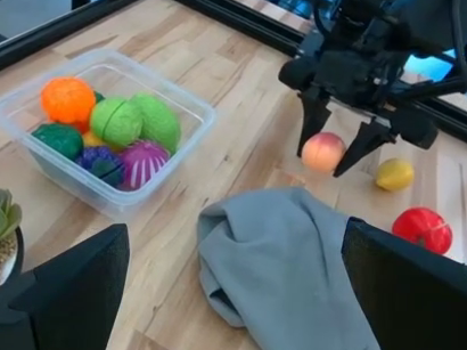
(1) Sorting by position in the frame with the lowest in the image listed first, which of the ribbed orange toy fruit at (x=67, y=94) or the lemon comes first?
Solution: the lemon
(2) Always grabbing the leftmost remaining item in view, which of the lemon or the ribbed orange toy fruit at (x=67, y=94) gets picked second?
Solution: the lemon
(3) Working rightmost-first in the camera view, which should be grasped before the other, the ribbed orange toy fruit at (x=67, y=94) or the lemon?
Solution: the lemon
